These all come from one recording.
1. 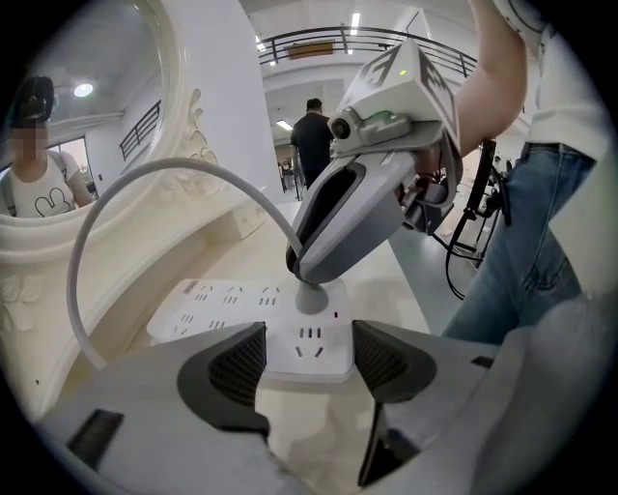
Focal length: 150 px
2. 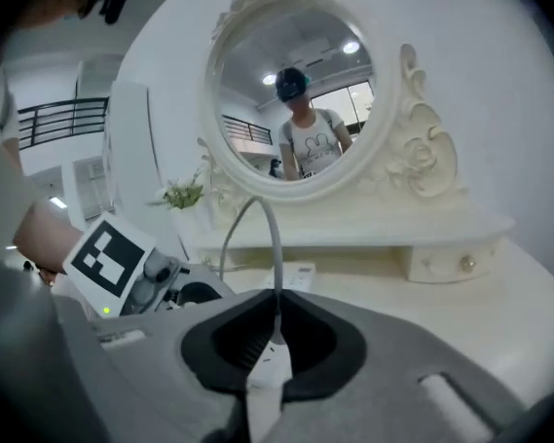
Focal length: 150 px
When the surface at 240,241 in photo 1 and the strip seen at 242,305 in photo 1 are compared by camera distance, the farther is the surface at 240,241 in photo 1.
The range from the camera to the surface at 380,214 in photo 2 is 264 mm.
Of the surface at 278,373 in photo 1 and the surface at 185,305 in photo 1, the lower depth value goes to the surface at 278,373 in photo 1.
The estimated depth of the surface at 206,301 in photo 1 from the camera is 114 mm.
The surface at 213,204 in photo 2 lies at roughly 491 mm from the camera.
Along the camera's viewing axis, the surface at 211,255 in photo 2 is 406 mm out.
